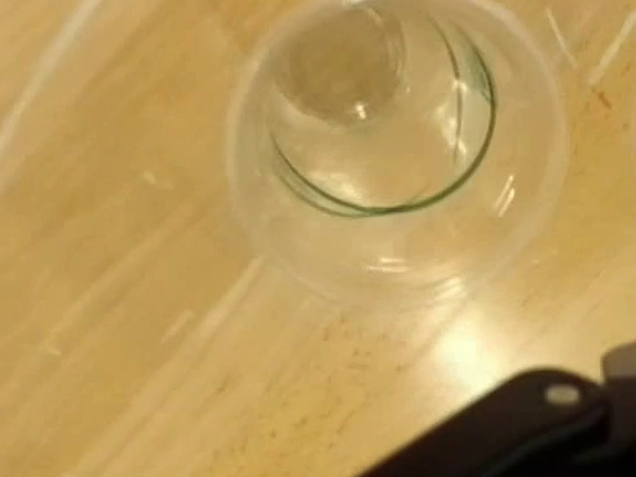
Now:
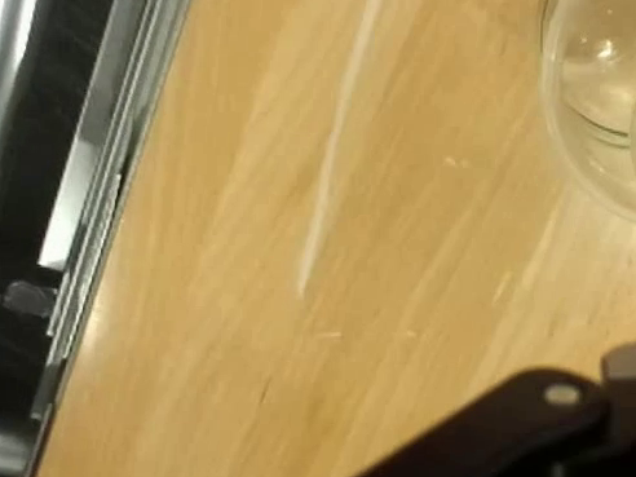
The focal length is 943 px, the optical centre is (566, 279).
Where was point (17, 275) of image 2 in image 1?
out of view
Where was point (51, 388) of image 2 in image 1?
out of view
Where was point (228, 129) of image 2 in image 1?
out of view
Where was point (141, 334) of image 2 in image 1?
out of view
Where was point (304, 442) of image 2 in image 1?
out of view
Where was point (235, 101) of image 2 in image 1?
out of view
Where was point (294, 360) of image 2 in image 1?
out of view
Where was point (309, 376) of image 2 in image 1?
out of view
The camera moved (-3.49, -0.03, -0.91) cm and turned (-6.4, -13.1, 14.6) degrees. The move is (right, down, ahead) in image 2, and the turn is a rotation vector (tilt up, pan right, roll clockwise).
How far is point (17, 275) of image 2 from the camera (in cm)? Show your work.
In image 1: out of view, so can't triangulate
Depth ≈ 122.0 cm
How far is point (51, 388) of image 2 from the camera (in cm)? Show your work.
In image 1: out of view, so can't triangulate
Depth ≈ 38.6 cm
